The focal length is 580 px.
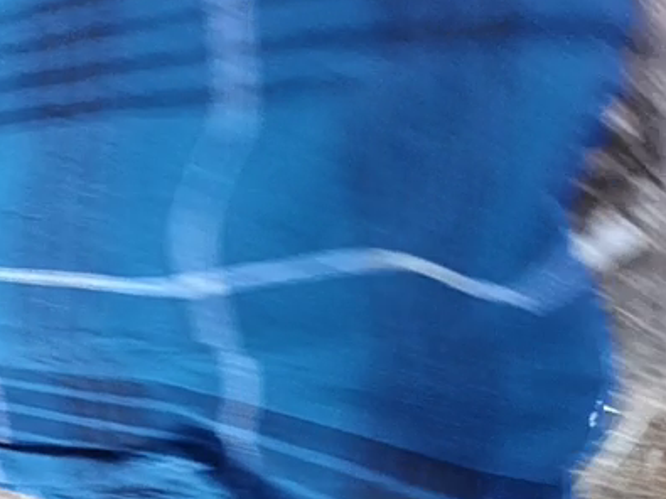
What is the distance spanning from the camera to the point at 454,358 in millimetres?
139

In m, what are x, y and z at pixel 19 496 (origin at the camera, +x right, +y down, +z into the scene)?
(-0.131, 0.101, 0.200)

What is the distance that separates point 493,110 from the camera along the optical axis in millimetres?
123

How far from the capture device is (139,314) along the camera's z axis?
0.496ft

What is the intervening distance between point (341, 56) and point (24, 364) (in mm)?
140

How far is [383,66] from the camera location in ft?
0.40

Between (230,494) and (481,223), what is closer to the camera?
(481,223)

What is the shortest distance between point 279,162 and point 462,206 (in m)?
0.04

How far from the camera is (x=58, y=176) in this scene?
15.2cm

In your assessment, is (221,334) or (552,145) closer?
(552,145)

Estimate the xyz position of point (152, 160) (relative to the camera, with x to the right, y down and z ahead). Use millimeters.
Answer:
(-46, -23, 142)

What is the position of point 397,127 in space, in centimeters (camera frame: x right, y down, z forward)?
(1.4, -2.7, 12.7)

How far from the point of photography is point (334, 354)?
0.477 feet

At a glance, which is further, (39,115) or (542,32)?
(39,115)

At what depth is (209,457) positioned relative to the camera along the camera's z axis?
0.16m

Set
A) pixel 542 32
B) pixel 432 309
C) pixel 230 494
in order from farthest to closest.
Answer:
1. pixel 230 494
2. pixel 432 309
3. pixel 542 32

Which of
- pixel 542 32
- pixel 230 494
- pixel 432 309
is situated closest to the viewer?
pixel 542 32

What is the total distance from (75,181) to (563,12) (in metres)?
0.13

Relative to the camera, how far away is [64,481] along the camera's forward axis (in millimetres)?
177

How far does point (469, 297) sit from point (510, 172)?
0.102 ft

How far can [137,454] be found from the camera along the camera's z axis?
0.17m

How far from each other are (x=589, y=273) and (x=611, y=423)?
0.140 ft
